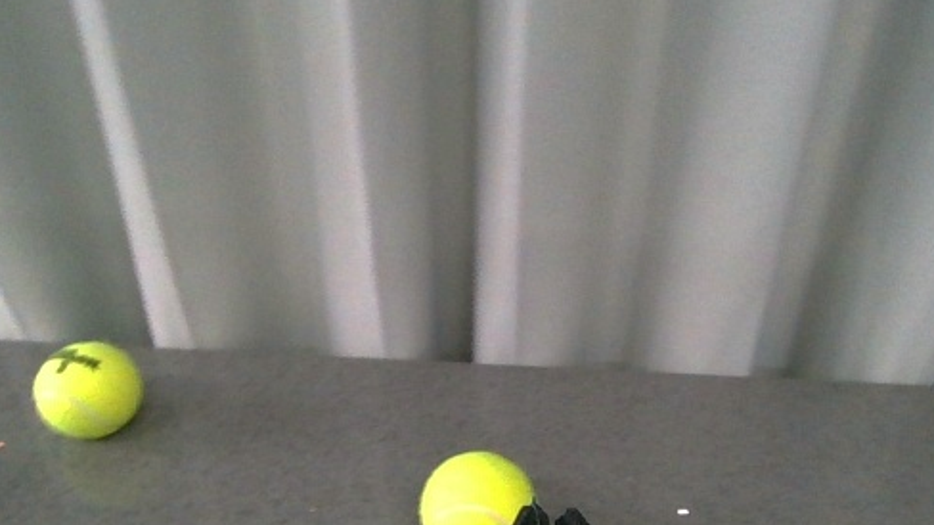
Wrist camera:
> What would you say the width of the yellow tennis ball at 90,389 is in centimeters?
Close to 6.9 centimeters.
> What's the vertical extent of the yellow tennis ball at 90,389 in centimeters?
It's 6.9 centimeters tall.
